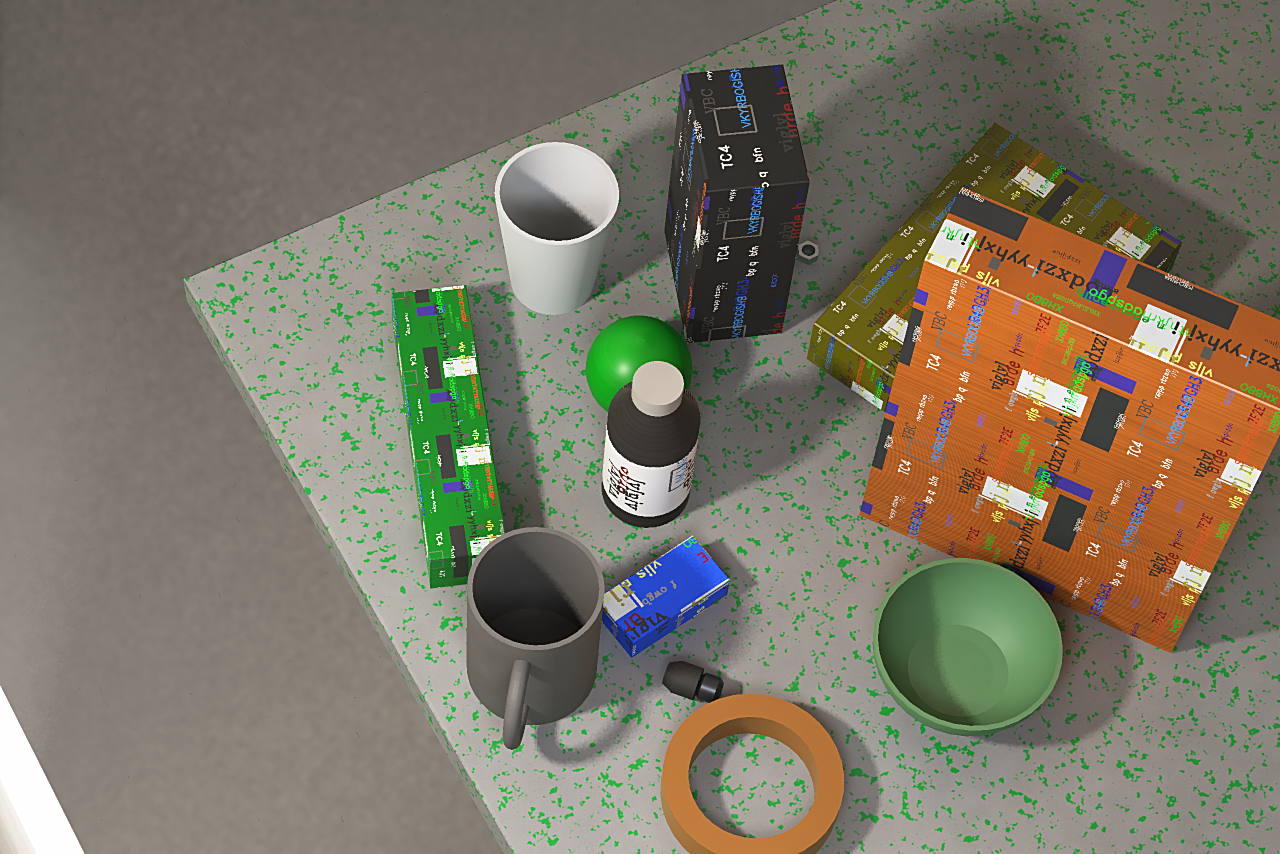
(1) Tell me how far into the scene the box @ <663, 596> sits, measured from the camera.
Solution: The distance from the camera to the box @ <663, 596> comes out to 1.73 metres.
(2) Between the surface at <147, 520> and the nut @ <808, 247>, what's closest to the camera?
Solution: Looking at the surface at <147, 520> and the nut @ <808, 247>, what sits nearer the lens is the nut @ <808, 247>.
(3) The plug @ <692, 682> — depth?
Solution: In camera coordinates, the plug @ <692, 682> has a depth of 1.71 metres.
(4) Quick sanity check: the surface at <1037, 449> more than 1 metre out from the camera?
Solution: Yes.
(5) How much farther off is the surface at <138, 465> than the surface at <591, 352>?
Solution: Relative to the camera, the surface at <138, 465> is deeper than the surface at <591, 352> by 1.03 metres.
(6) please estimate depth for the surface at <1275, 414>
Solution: The surface at <1275, 414> appears at a camera distance of 1.51 metres.
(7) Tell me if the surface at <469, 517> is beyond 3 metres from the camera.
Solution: No.
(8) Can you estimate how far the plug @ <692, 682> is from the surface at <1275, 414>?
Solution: The segment joining the surface at <1275, 414> and the plug @ <692, 682> has a length of 0.39 metres.
